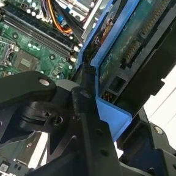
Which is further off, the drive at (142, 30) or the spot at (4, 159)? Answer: The spot at (4, 159).
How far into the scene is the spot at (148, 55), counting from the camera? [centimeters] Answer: About 11.5 cm from the camera.
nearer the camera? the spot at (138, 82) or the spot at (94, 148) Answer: The spot at (94, 148), it seems.
